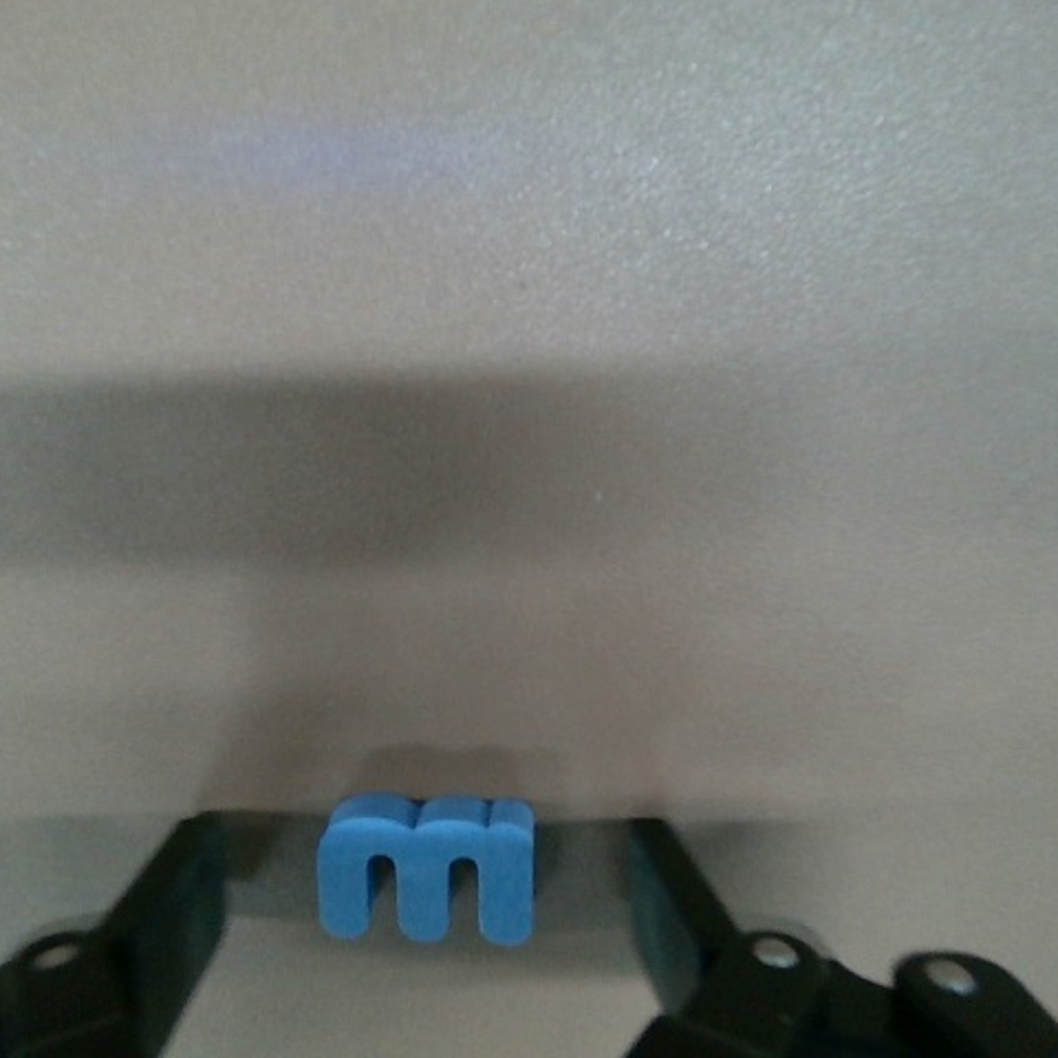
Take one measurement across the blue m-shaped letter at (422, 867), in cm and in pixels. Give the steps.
Real span ≈ 3.4 cm
Edges: (318, 864), (531, 872)
Span in the image = √((531 - 318)² + (872 - 864)²) = 213 px
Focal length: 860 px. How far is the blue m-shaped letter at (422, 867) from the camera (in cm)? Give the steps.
Distance = focal length · real span / span in the image = 860 · 3.4 / 213 = 13.7 cm
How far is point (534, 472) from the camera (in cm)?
12.9
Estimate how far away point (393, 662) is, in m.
0.138
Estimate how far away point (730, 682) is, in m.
0.136
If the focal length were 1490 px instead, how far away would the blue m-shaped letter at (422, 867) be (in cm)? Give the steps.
Distance = focal length · real span / span in the image = 1490 · 3.4 / 213 = 23.8 cm
